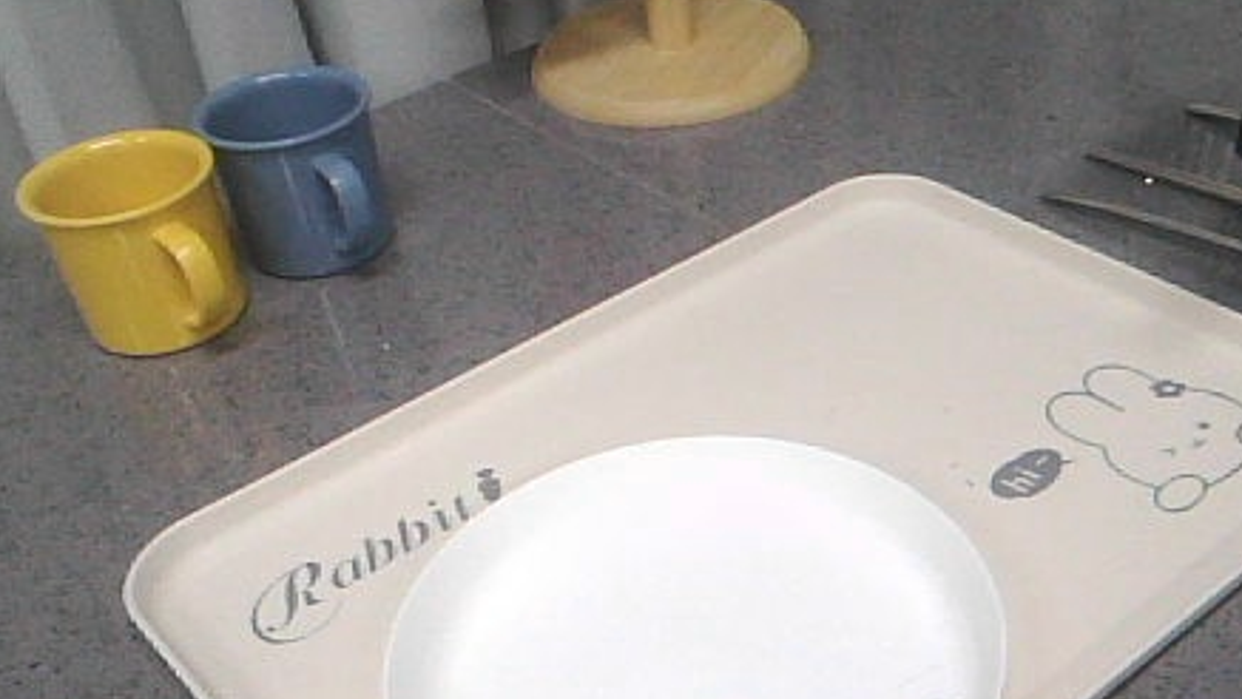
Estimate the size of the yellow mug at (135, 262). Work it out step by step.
Physical span ≈ 9.2 cm
Opposite edges: (104, 138), (159, 353)
Span in pixels = √((159 − 104)² + (353 − 138)²) = 222 px
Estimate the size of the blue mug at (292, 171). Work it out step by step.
Physical span ≈ 9.2 cm
Opposite edges: (275, 73), (312, 277)
Span in pixels = √((312 − 275)² + (277 − 73)²) = 207 px
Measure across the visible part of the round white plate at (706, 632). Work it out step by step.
Physical span ≈ 17.8 cm
Opposite edges: (387, 673), (1001, 673)
Span in pixels = 1001 − 387 = 614 px
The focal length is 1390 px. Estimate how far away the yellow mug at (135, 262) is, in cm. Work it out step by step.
Distance = focal length × physical span / span in pixels = 1390 × 9.2 / 222 = 57.6 cm
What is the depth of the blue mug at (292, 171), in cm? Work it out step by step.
Distance = focal length × physical span / span in pixels = 1390 × 9.2 / 207 = 61.8 cm
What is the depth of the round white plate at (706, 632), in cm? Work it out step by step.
Distance = focal length × physical span / span in pixels = 1390 × 17.8 / 614 = 40.3 cm
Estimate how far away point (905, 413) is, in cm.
51.4
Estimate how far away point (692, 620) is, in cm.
43.7
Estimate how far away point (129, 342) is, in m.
0.577
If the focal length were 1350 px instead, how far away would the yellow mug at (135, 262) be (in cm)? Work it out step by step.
Distance = focal length × physical span / span in pixels = 1350 × 9.2 / 222 = 55.9 cm
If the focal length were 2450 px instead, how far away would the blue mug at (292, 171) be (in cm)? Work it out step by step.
Distance = focal length × physical span / span in pixels = 2450 × 9.2 / 207 = 108.9 cm
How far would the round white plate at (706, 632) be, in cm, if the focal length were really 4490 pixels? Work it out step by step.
Distance = focal length × physical span / span in pixels = 4490 × 17.8 / 614 = 130.2 cm
